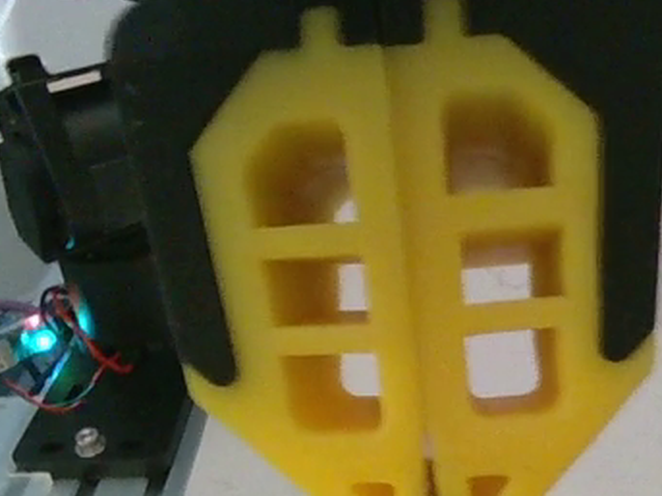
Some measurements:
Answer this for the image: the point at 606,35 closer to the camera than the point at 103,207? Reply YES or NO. YES.
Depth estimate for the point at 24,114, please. 31.7 cm.
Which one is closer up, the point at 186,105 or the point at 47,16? The point at 186,105.
